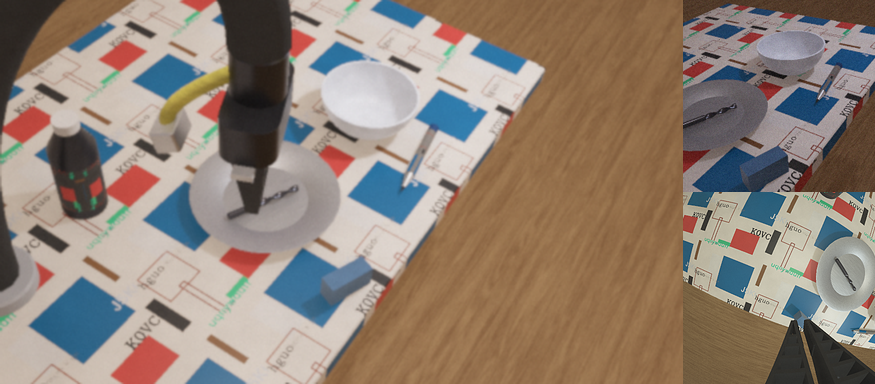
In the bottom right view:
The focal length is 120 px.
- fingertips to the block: 168mm
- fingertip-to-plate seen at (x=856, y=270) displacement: right 185mm; up 31mm; forward 169mm
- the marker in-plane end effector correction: right 273mm; down 165mm
